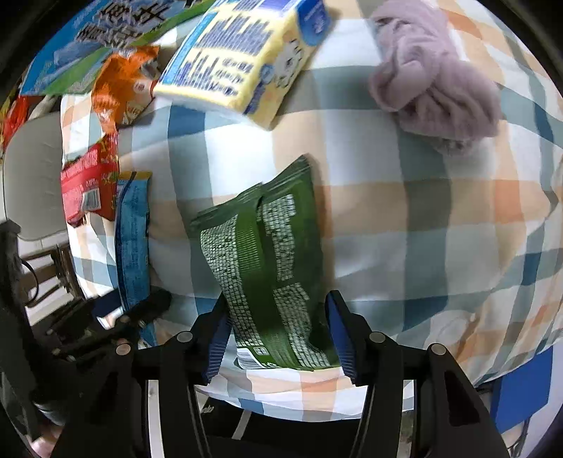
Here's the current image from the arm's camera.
Using depth, how far is the surface at (421, 102) from the surface at (232, 377)?
A) 39.6 cm
B) 128.7 cm
C) 71.4 cm
D) 21.9 cm
=> D
Do you think the surface at (366, 195) or the surface at (121, 255) is closer to the camera?
A) the surface at (121, 255)
B) the surface at (366, 195)
=> B
Determine whether the surface at (285, 155) is positioned farther from the camera than the surface at (232, 377).
A) No
B) Yes
=> A
How far does the surface at (345, 318) lie from the point of view of this shot?
A) 5.3 cm
B) 3.1 cm
C) 8.8 cm
D) 14.8 cm
=> C
camera to the surface at (279, 147) distance pls
A) 9.8 cm
B) 14.5 cm
=> A
